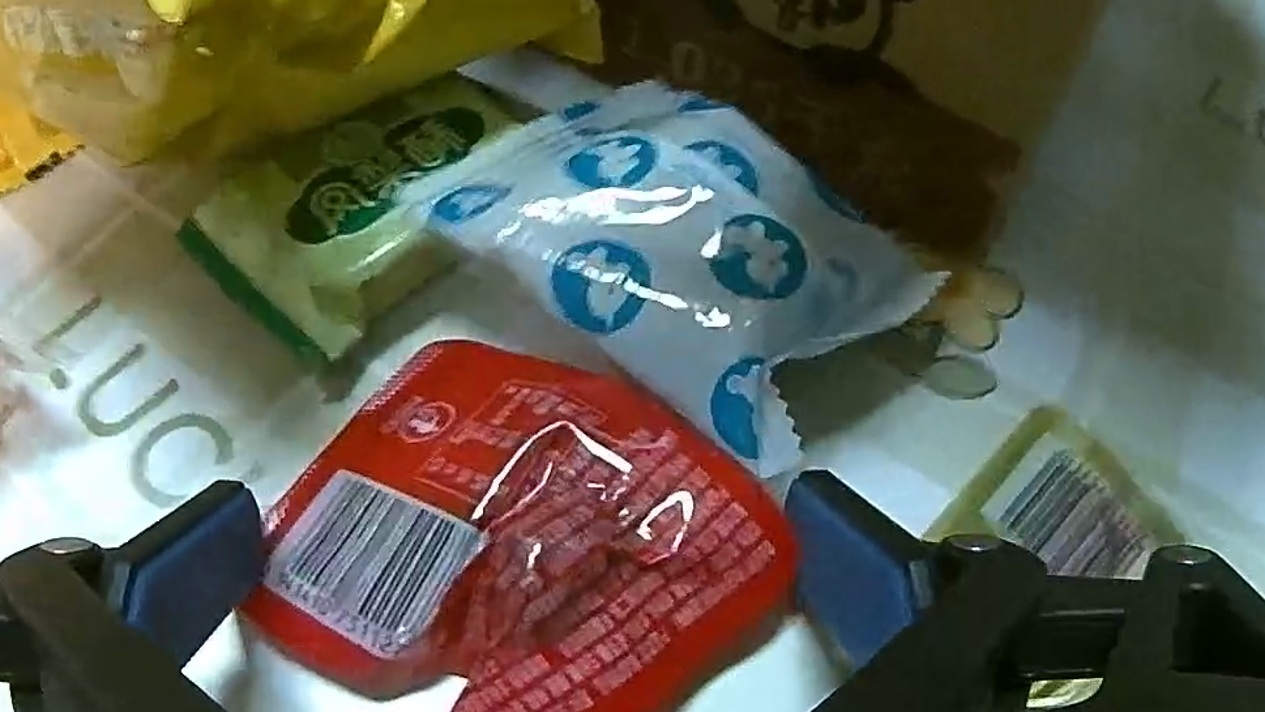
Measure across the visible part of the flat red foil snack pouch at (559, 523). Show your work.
Physical span: about 6.0 cm
Edge pixels: (430, 688), (658, 398)
Span in pixels = sqrt((658 - 430)^2 + (688 - 398)^2) = 369 px
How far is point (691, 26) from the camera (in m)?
0.205
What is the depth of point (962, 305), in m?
0.193
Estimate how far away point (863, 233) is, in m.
0.176
